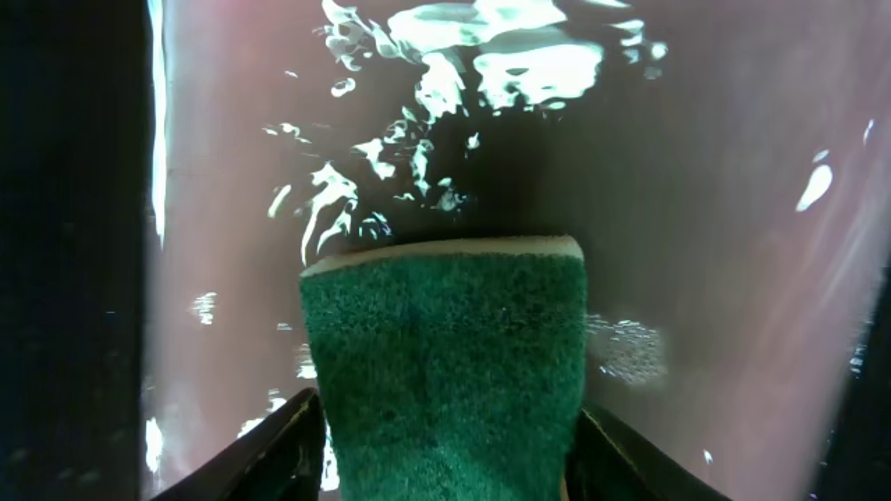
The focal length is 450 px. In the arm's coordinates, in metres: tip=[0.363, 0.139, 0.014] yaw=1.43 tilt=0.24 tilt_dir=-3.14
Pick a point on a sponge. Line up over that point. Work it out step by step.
Sponge: pixel (443, 319)
Where the gripper would land: (440, 414)
Error right in the picture ≈ 0.001 m
Error up in the picture ≈ 0.024 m
Picture right, in the arm's axes = (cos(yaw), sin(yaw)) = (cos(1.43), sin(1.43)) = (0.140, 0.990)
Picture up, in the arm's axes = (-sin(yaw), cos(yaw)) = (-0.990, 0.140)
Move = error right · picture right + error up · picture up = 0.001 · (0.140, 0.990) + 0.024 · (-0.990, 0.140) = (-0.024, 0.004) m
Goal = tip + move = (0.363, 0.139) + (-0.024, 0.004) = (0.339, 0.143) m
Distance to move = √((-0.024)² + 0.004²) = 0.024 m
Lined up to begin with (within 0.02 m)? 0.024 ≥ 0.02, so no
